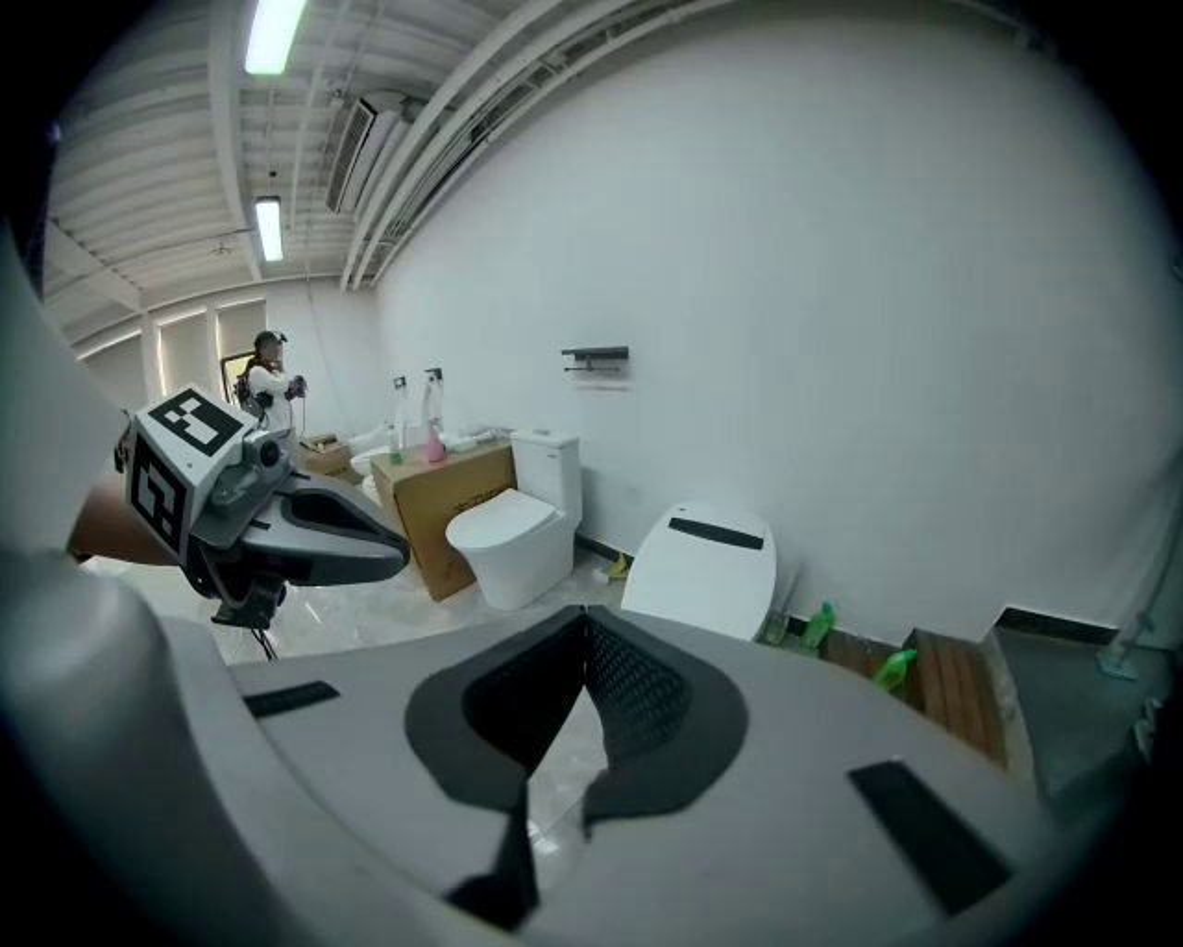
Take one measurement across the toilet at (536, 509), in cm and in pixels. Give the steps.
True span ≈ 77.3 cm
Endpoints: (480, 589), (578, 450)
Span in the image = √((578 − 480)² + (589 − 450)²) = 170 px
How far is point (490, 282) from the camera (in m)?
1.512
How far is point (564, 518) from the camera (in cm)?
126.7
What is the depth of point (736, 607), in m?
0.611
